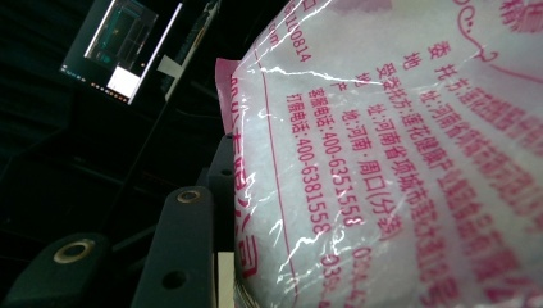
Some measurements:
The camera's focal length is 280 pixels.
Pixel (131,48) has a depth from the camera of 1.8 m.
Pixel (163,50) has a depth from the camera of 1.8 m.
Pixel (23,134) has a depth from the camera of 2.1 m.
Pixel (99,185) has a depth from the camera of 1.8 m.
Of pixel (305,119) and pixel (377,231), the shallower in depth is pixel (377,231).
